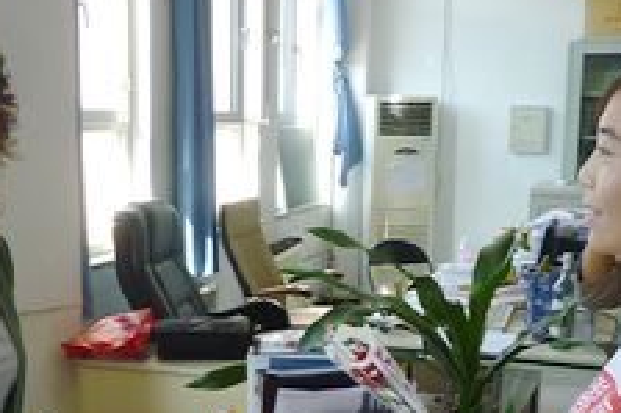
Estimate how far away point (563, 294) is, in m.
3.529
